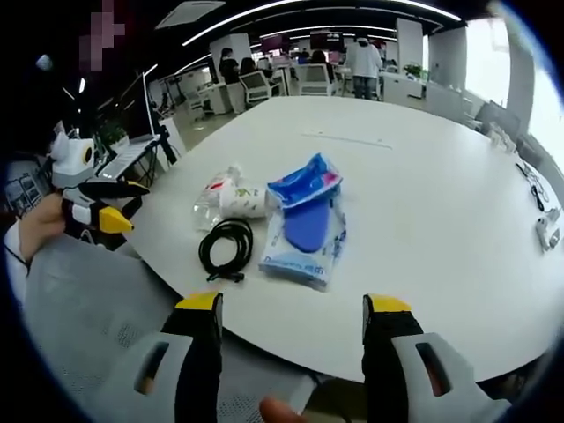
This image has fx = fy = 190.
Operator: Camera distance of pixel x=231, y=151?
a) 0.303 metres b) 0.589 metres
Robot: b)
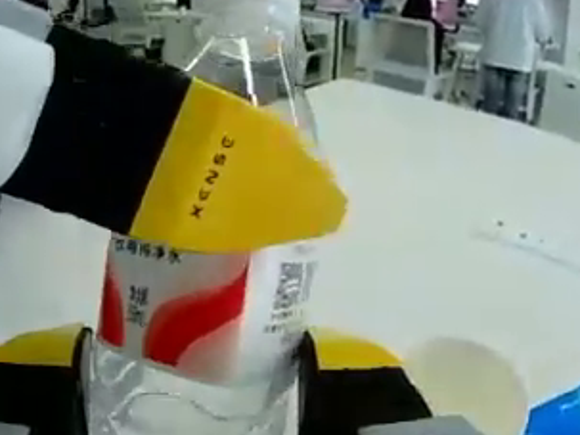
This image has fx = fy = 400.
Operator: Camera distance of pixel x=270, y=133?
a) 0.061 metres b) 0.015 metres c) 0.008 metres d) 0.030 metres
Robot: a)
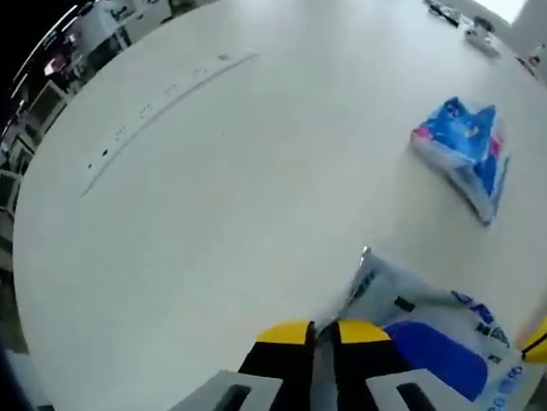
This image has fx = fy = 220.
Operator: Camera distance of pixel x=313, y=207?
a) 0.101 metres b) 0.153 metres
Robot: b)
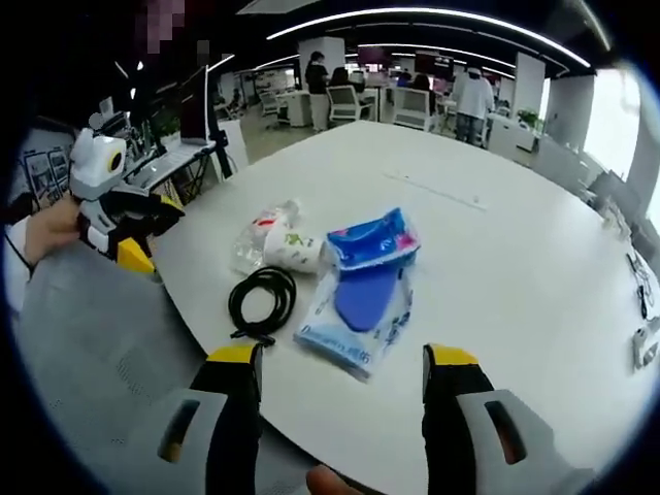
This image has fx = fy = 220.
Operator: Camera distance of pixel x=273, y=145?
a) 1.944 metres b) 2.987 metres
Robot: b)
